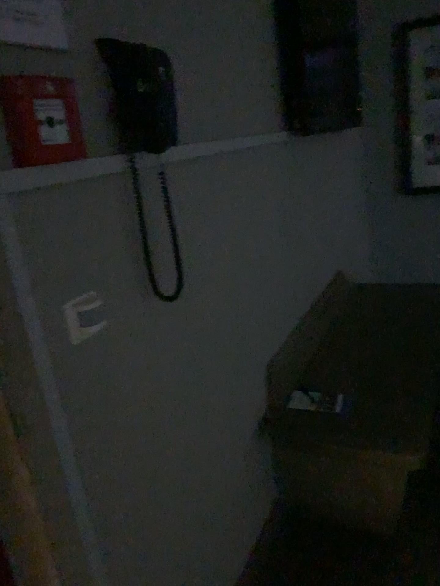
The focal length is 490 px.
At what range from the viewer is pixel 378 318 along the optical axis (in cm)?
246

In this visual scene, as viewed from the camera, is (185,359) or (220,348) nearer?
(185,359)

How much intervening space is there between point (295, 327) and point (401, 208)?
1.79 m

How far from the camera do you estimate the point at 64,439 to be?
2.63 feet

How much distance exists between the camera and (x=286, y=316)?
217cm

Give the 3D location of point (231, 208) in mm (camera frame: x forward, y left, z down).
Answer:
(1610, -41, -259)

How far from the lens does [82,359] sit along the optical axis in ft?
3.06

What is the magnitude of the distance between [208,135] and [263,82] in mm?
571

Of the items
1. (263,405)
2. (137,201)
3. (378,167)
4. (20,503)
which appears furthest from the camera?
(378,167)

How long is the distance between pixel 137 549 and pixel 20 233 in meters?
0.78

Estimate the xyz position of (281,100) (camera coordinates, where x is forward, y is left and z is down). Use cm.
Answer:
(205, -27, -78)

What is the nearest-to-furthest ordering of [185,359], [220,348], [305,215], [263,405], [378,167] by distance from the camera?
[185,359] → [220,348] → [263,405] → [305,215] → [378,167]

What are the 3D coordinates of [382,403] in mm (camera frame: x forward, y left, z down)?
(1717, -578, 411)

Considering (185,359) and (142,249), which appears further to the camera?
(185,359)

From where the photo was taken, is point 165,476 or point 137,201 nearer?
point 137,201

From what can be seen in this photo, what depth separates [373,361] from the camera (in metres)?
2.03

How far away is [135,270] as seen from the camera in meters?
1.07

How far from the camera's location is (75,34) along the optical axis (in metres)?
0.88

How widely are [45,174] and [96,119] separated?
0.24 m

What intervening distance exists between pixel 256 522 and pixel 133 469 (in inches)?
35.7

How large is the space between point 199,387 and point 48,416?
2.16ft

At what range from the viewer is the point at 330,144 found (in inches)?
119

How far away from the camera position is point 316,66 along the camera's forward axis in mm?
2346
